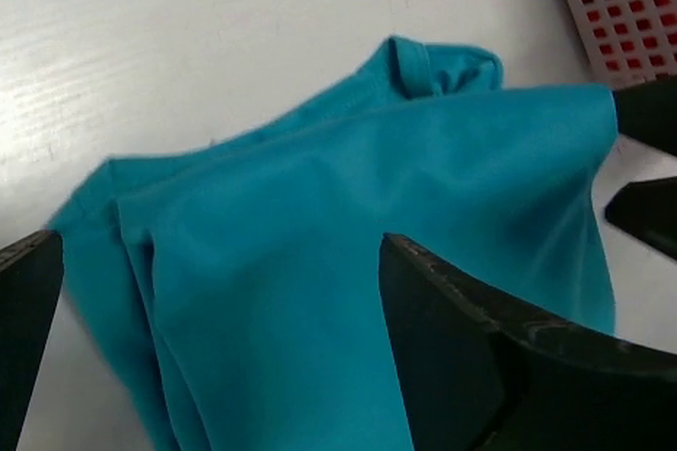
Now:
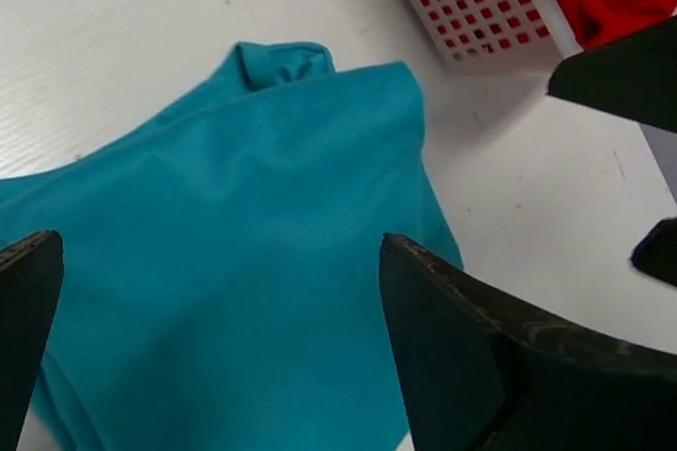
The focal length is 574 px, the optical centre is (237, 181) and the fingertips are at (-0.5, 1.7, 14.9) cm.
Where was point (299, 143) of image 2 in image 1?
[477, 161]
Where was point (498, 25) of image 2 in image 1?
out of view
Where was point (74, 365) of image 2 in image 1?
[194, 369]
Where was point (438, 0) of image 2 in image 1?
[612, 16]
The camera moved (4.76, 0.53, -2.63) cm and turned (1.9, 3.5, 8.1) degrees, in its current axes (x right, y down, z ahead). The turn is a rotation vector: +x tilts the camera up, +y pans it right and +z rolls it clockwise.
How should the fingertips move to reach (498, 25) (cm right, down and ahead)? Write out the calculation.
In image 1: out of view, so can't triangulate
Estimated depth ≈ 32.6 cm
Right of the camera ≈ 15.0 cm
Down from the camera ≈ -9.0 cm
Offset = (right, down, depth) − fingertips = (15.0, -9.0, 32.6) − (-0.5, 1.7, 14.9) = (15.5, -10.7, 17.7) cm
Between the fingers? no
